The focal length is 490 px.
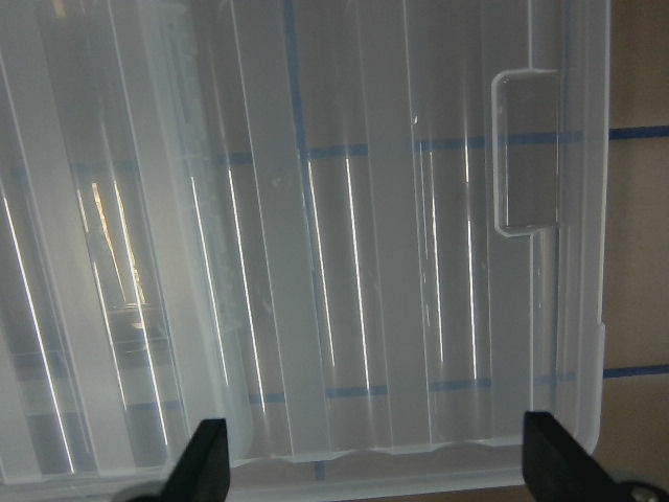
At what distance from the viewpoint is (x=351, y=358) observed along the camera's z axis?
19.05 inches

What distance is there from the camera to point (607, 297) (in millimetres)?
475

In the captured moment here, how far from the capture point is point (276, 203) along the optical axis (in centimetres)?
44.3

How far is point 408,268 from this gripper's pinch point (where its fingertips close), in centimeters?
31.0

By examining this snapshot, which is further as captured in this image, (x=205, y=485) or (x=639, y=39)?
(x=639, y=39)

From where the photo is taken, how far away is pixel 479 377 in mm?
493

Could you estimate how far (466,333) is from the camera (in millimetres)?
480

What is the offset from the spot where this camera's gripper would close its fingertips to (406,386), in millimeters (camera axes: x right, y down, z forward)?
(59, 78, 333)

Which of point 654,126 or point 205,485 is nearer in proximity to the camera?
point 205,485

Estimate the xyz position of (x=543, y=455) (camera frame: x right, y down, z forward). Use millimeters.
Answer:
(56, 55, 131)

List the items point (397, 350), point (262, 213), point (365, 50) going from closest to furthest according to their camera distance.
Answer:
point (365, 50) → point (262, 213) → point (397, 350)

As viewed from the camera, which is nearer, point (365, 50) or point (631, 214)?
point (365, 50)

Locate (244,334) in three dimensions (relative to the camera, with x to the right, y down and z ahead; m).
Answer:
(-0.089, 0.079, 0.472)

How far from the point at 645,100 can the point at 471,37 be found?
167 millimetres

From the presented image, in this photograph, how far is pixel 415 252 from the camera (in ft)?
1.504

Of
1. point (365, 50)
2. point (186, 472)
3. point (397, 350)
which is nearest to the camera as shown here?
point (186, 472)

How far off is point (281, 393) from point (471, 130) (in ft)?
1.025

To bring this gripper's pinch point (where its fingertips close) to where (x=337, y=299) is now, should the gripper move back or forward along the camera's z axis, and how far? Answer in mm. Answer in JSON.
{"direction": "forward", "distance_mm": 308}

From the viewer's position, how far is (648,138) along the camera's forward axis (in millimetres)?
437

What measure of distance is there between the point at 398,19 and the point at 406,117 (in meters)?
0.080

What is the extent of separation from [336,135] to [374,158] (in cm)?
4.0

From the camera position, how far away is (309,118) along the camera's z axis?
0.425m

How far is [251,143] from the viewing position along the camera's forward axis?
0.429m

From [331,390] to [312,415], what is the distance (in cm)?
3.5

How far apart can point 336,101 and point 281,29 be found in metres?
0.074

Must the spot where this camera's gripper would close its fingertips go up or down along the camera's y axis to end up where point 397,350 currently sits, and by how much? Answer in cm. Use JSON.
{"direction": "down", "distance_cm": 4.0}

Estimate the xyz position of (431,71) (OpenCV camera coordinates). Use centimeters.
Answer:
(8.2, -15.6, 41.9)
